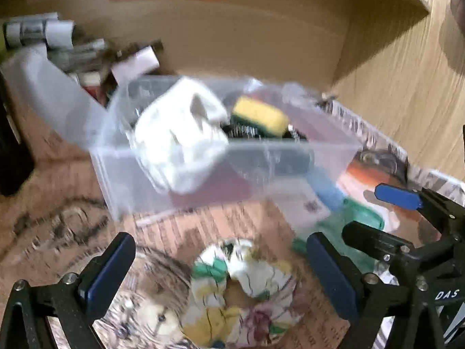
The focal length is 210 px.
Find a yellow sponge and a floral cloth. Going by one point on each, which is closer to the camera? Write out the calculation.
Yellow sponge: at (252, 112), depth ≈ 22.7 cm
Floral cloth: at (220, 329), depth ≈ 10.0 cm
Depths: 10.0 < 22.7
Closer to the camera: floral cloth
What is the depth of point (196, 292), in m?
0.12
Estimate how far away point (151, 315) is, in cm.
11.2
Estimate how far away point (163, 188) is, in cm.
16.0
